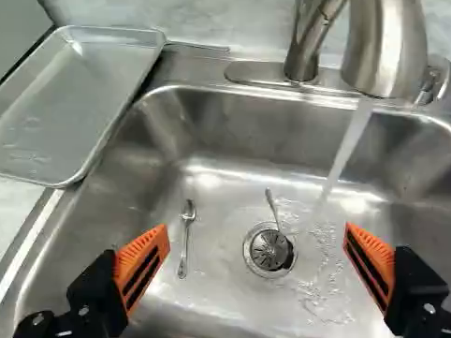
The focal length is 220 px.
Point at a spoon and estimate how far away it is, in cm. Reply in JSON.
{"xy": [189, 213], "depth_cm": 49.0}
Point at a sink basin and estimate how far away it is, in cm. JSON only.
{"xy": [214, 303], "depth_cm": 42.8}
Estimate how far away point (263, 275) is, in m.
0.451
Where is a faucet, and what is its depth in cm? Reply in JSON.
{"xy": [385, 29], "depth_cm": 13.1}
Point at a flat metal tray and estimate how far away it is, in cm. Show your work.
Pixel: (65, 108)
Edges: (2, 174), (130, 29)
Apparent span = √((130 − 2)² + (174 − 29)²) = 193 px
True span ≈ 32.2 cm
Depth = focal length × true span ÷ apparent span = 220 × 32.2 ÷ 193 = 36.7 cm
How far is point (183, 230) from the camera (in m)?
0.484
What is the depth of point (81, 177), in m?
0.281
